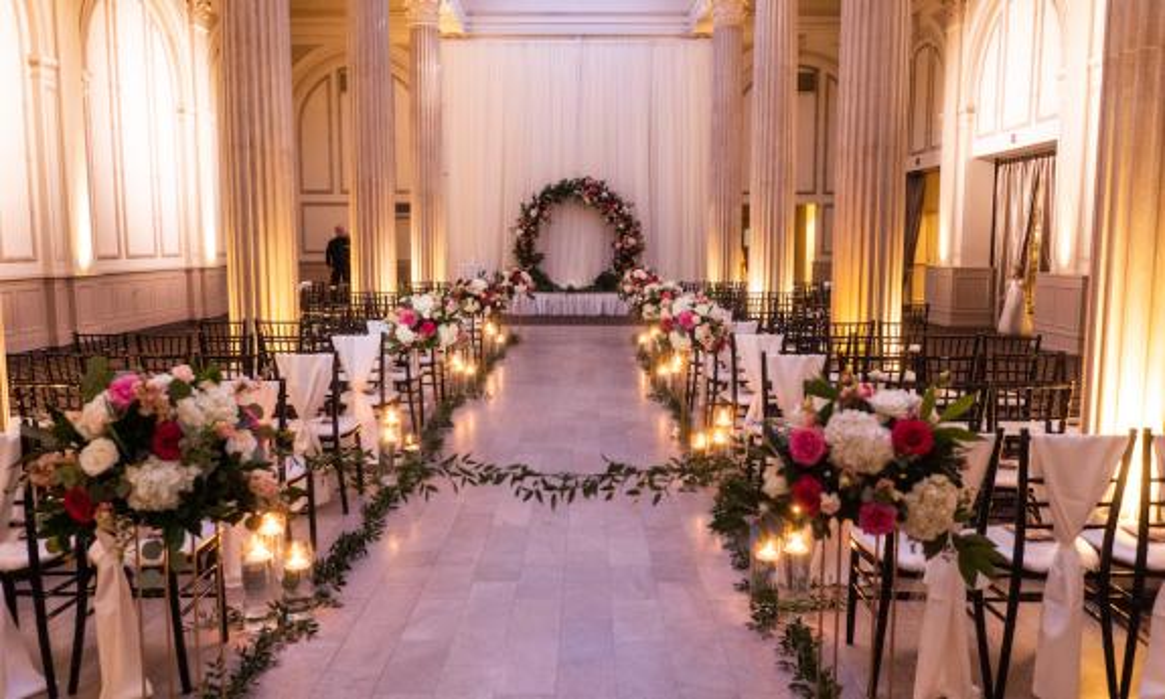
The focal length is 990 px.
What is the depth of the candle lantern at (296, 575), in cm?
460.9
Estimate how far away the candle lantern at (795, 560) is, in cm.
445.9
